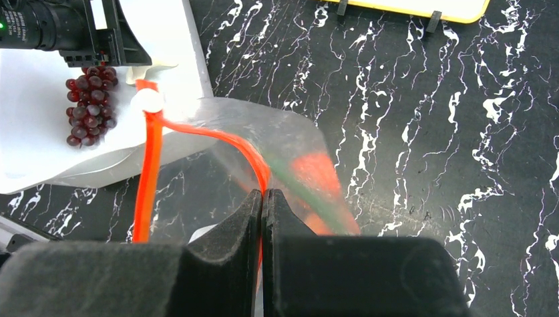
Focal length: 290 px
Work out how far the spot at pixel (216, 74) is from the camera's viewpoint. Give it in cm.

About 52.8 centimeters.

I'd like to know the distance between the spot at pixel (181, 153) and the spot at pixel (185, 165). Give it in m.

About 0.034 meters.

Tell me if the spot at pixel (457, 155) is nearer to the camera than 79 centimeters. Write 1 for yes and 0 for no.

1

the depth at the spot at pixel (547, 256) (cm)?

About 36.2 centimeters.

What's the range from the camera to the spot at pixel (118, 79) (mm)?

About 560 millimeters.

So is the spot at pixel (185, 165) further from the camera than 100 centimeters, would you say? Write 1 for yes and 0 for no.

0

